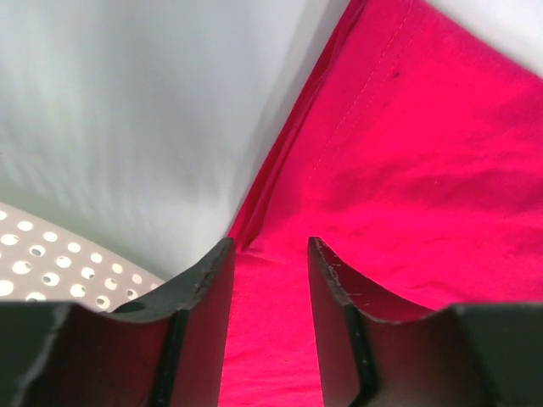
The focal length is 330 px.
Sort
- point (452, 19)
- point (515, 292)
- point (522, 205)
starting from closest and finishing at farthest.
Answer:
point (452, 19), point (522, 205), point (515, 292)

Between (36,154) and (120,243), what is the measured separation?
61 millimetres

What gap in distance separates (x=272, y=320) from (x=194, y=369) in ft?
0.490

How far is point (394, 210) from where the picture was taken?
166 millimetres

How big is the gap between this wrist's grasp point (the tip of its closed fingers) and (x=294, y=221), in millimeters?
25

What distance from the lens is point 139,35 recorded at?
12.7cm

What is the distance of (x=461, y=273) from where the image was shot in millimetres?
191

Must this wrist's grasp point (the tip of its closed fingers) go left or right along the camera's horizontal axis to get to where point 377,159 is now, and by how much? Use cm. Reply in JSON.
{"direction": "right", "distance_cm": 5.0}

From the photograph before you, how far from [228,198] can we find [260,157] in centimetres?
2.9

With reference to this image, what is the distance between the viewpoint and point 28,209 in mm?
174

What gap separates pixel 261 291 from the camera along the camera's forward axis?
0.201m

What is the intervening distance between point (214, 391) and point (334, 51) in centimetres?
12.6

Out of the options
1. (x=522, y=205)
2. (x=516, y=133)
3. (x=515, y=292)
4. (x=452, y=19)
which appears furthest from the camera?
(x=515, y=292)

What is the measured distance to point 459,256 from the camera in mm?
184

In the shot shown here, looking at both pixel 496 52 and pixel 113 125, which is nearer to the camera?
pixel 496 52

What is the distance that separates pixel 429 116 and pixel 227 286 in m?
0.109

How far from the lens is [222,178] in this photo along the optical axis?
6.35 inches

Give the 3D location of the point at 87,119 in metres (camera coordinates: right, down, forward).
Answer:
(-0.082, -0.037, 0.146)

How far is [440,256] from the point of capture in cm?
18.5

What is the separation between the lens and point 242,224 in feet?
0.574

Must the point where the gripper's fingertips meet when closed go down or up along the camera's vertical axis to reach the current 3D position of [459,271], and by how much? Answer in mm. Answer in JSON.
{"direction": "down", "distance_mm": 23}

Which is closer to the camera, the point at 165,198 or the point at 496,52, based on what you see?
the point at 496,52

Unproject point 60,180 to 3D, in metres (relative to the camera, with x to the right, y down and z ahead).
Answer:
(-0.106, -0.011, 0.164)

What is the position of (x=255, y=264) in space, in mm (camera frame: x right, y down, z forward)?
(-9, 35, 187)

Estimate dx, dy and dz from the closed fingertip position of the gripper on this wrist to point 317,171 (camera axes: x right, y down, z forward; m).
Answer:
(0.024, -0.032, 0.005)

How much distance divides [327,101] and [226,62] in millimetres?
44
